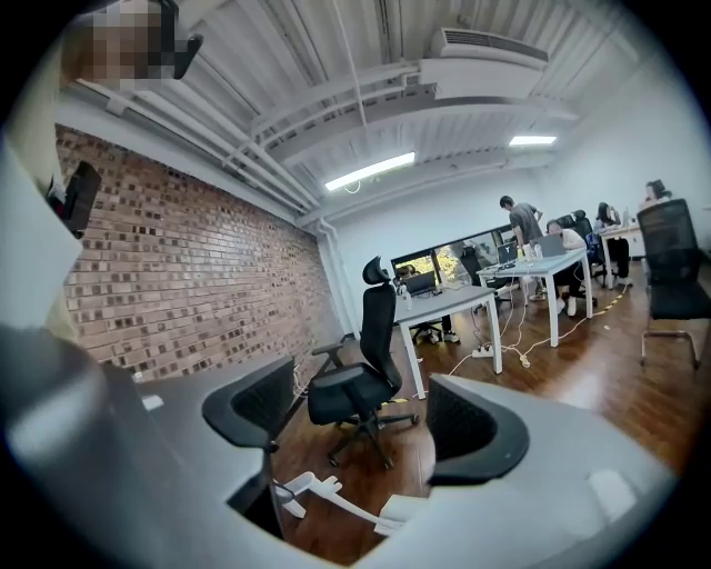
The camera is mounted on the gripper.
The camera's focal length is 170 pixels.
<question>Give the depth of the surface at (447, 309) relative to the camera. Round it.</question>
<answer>Around 1.11 m.</answer>
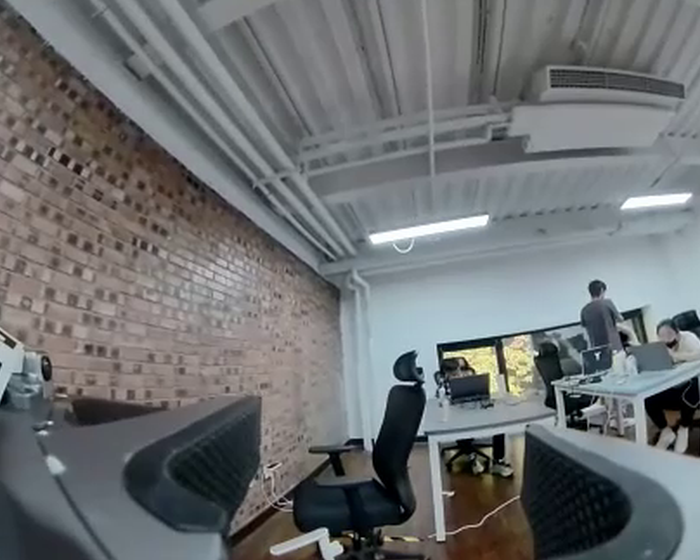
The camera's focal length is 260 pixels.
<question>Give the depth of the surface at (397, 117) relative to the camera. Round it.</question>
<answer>Around 1.69 m.</answer>
